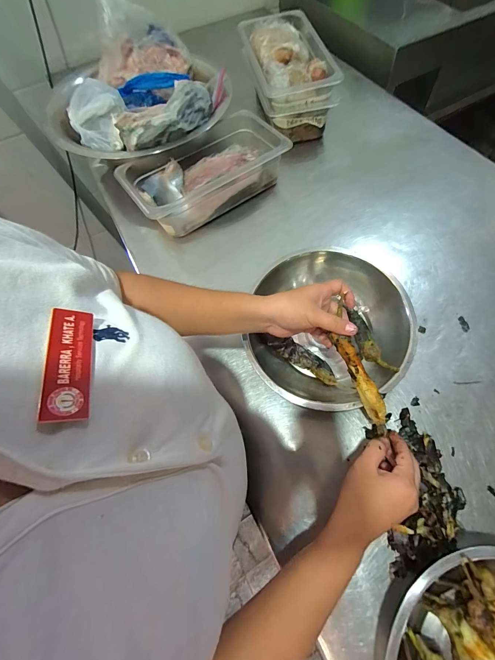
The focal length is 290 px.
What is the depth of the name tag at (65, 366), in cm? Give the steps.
Endpoints: (70, 309), (62, 423)
True span ≈ 6.5 cm
Span in pixels = √((70 − 62)² + (423 − 309)²) = 114 px
Depth = focal length × true span ÷ span in pixels = 290 × 6.5 ÷ 114 = 16.5 cm
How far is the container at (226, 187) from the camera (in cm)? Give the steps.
Endpoints: (138, 208), (290, 140)
True span ≈ 34.6 cm
Span in pixels = √((290 − 138)² + (208 − 140)²) = 167 px
Depth = focal length × true span ÷ span in pixels = 290 × 34.6 ÷ 167 = 60.1 cm
